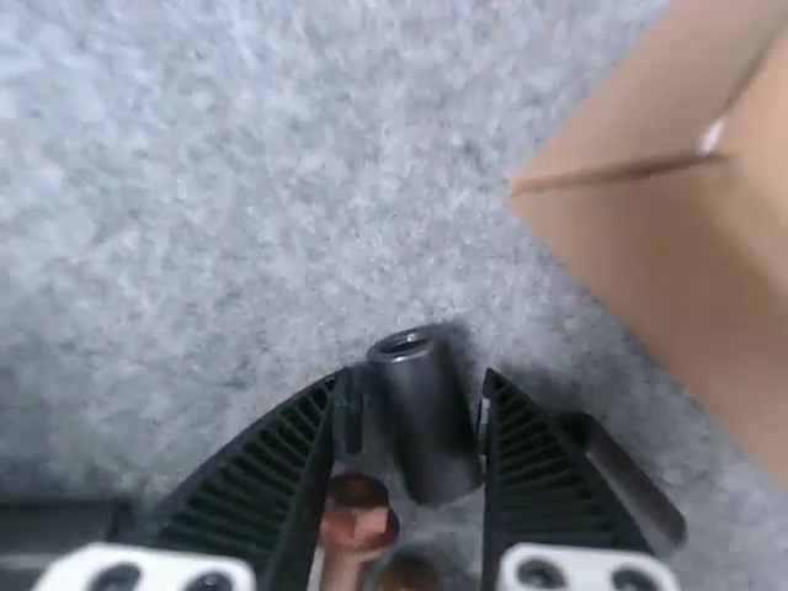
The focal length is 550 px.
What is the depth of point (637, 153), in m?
0.073
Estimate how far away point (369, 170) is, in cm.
12.0
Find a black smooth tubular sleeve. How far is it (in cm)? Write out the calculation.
Pixel: (425, 431)
Endpoints: (398, 332), (458, 498)
Span in the image = √((458 - 398)² + (498 - 332)²) = 177 px
Actual span ≈ 3.7 cm
Depth = focal length × actual span / span in the image = 550 × 3.7 / 177 = 11.5 cm
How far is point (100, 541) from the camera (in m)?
0.108
